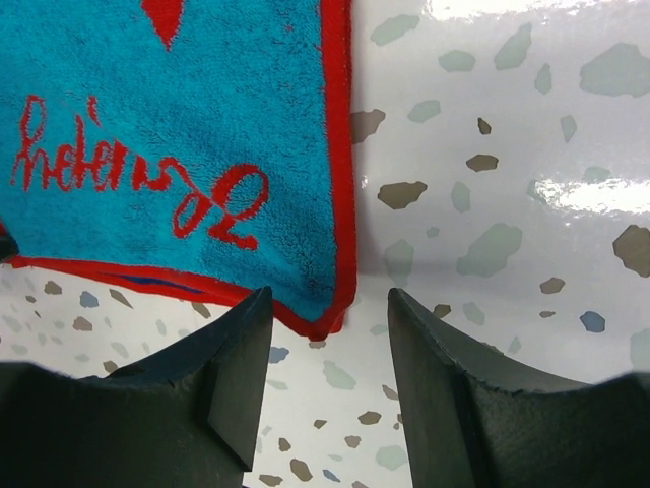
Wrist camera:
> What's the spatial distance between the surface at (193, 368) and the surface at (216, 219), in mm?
116 millimeters
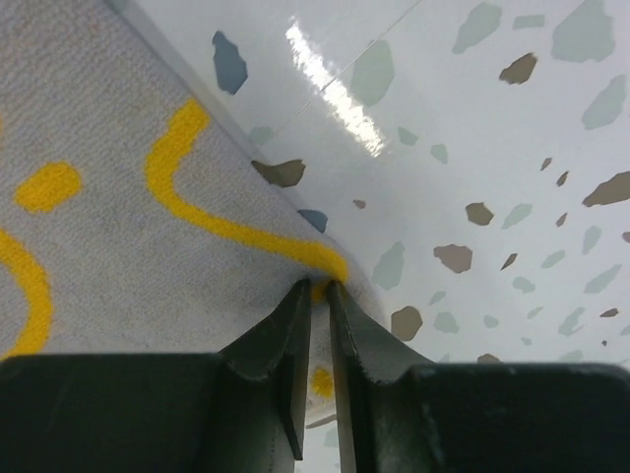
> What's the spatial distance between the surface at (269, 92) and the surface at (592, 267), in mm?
166 millimeters
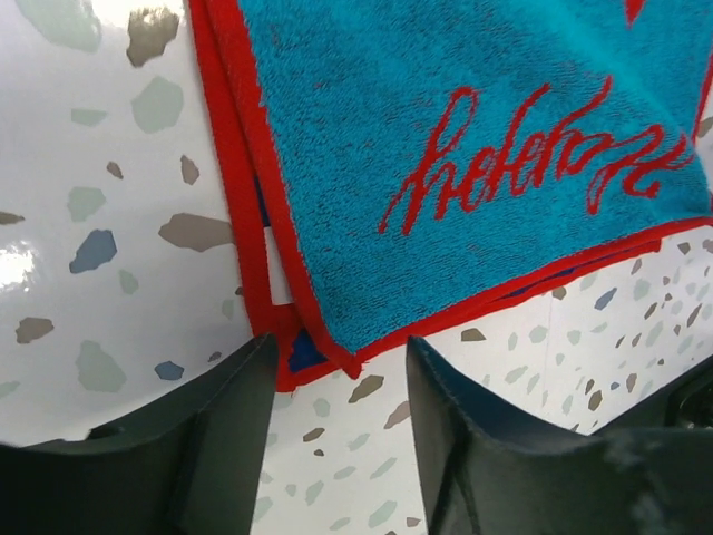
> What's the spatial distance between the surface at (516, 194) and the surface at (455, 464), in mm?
145 millimeters
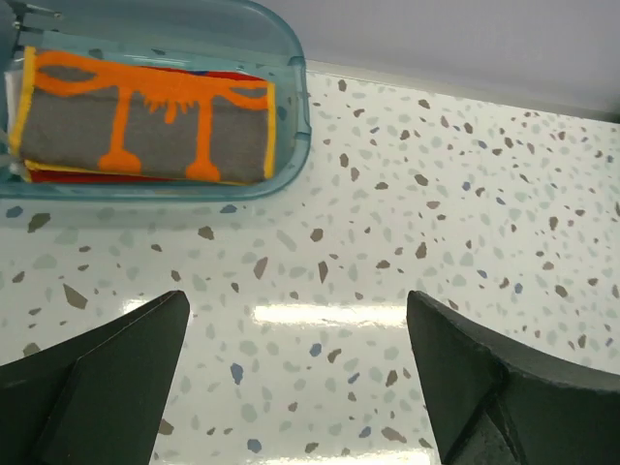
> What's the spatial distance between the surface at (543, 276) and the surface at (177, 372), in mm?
490 millimeters
